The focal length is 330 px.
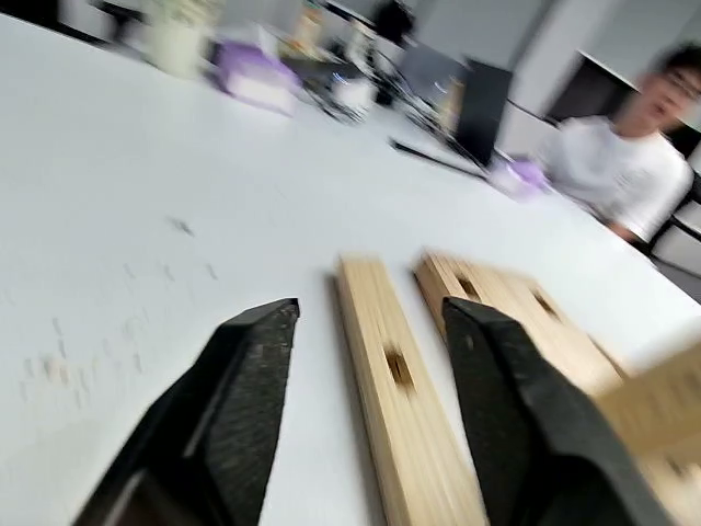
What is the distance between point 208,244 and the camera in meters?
0.220

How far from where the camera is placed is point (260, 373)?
0.236ft

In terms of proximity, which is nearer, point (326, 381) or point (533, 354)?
point (533, 354)

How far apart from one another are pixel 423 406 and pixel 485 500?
0.296 ft

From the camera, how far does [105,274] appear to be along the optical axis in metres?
0.170

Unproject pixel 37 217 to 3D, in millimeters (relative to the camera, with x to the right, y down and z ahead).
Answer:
(-177, -37, 181)

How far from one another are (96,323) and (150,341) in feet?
0.078

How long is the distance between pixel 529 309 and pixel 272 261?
0.209 m

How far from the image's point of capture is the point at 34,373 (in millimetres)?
124

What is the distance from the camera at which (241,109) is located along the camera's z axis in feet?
1.566

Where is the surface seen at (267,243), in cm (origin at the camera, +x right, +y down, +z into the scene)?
(-7.0, -3.1, 24.6)

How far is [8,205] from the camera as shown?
0.587 ft

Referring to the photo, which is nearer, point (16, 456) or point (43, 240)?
point (16, 456)

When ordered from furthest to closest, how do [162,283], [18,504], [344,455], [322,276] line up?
[322,276] → [162,283] → [344,455] → [18,504]

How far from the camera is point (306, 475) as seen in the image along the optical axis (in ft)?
0.430

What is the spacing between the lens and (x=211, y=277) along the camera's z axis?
19.7 centimetres

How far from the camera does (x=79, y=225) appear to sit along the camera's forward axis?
189 mm

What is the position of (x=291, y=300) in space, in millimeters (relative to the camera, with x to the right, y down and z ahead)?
(-21, 5, 97)

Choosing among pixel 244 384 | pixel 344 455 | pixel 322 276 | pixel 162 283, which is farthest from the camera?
pixel 322 276

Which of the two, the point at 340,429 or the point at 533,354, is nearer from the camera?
the point at 533,354

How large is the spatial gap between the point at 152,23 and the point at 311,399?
55.7 cm

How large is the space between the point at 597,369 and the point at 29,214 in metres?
0.378
